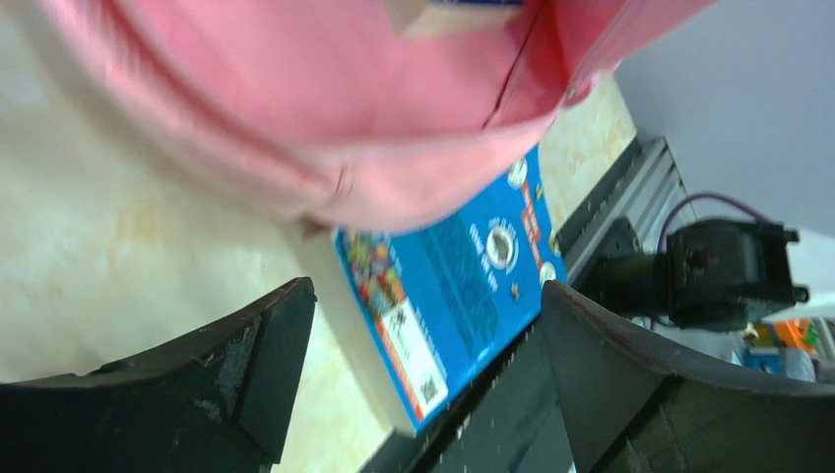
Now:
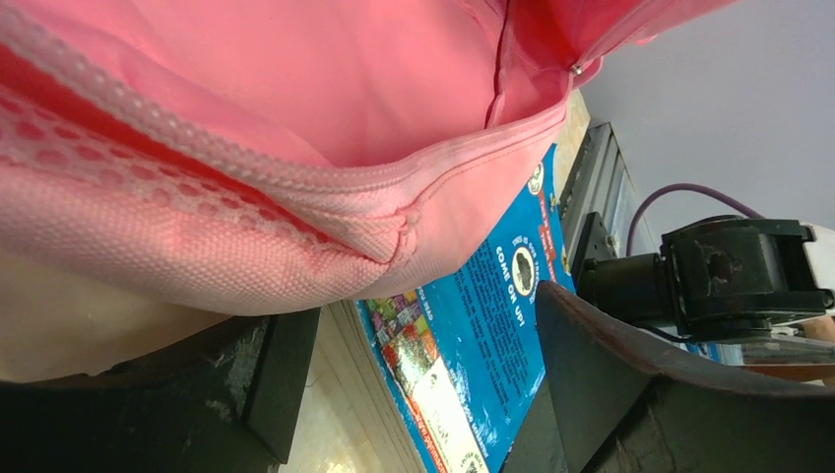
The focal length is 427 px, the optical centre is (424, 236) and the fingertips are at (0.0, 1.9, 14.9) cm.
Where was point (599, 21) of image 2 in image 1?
[578, 55]
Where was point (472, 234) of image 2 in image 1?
[428, 200]
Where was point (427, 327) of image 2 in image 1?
[396, 276]
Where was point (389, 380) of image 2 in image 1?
[361, 307]
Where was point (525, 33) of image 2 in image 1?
[539, 63]
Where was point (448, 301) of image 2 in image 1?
[417, 259]
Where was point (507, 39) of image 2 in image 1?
[517, 68]
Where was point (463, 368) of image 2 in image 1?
[428, 310]
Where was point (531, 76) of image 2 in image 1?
[534, 96]
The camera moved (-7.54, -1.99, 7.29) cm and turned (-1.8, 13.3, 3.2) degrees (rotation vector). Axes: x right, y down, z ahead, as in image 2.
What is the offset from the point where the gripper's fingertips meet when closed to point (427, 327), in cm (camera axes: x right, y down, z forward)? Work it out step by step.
In image 1: (396, 276)
Lens distortion: small
Corrected for the turn = (396, 276) rotated by (1.8, -13.3, -3.2) degrees = (295, 268)
Parallax in x = 295 - 427 = -132 px
Pixels from centre = 295 - 424 = -129 px
Depth = (focal length * move right - pixels from centre * move ahead) / parallax = (427 * (-7.54) - (-129) * 7.29) / (-132) = (-3219.58 - (-940.41)) / (-132) = -2279.17 / (-132) = 17.3 cm
Right of the camera = (x - centre x) * depth / focal length = (427 - 424) * 17.3 / 427 = 0.1 cm
Down from the camera = (y - centre y) * depth / focal length = (327 - 236) * 17.3 / 427 = 3.7 cm
Offset = (right, down, depth) - fingertips = (0.1, 3.7, 17.3) - (0.0, 1.9, 14.9) = (0.1, 1.8, 2.4) cm
Between the fingers? no
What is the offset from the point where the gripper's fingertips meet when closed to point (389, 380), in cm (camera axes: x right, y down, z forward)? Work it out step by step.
In image 1: (361, 307)
Lens distortion: small
Corrected for the turn = (361, 307) rotated by (1.8, -13.3, -3.2) degrees = (259, 304)
Parallax in x = 259 - 389 = -130 px
Pixels from centre = 259 - 424 = -165 px
Depth = (focal length * move right - pixels from centre * move ahead) / parallax = (427 * (-7.54) - (-165) * 7.29) / (-130) = (-3219.58 - (-1202.85)) / (-130) = -2016.73 / (-130) = 15.5 cm
Right of the camera = (x - centre x) * depth / focal length = (389 - 424) * 15.5 / 427 = -1.3 cm
Down from the camera = (y - centre y) * depth / focal length = (380 - 236) * 15.5 / 427 = 5.2 cm
Offset = (right, down, depth) - fingertips = (-1.3, 5.2, 15.5) - (0.0, 1.9, 14.9) = (-1.3, 3.3, 0.6) cm
Between the fingers? no
